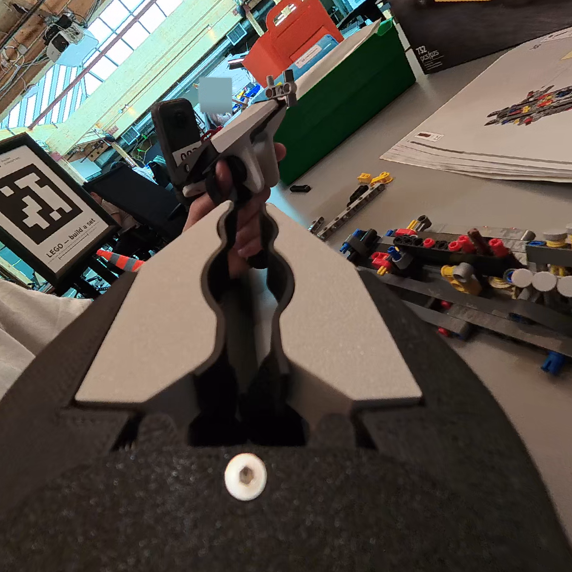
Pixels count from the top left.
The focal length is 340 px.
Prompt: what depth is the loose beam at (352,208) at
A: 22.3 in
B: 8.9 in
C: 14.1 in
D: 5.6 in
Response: C

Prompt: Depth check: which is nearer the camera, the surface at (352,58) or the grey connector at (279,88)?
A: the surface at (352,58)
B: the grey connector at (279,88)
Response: B

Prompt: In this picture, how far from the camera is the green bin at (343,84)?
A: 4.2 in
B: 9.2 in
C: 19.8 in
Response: C

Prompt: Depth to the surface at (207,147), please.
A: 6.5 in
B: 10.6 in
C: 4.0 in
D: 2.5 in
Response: B

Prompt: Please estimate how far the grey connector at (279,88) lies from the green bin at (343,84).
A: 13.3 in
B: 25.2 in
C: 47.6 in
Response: A

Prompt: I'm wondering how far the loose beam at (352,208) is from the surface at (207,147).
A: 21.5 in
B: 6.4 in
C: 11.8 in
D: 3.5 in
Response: B

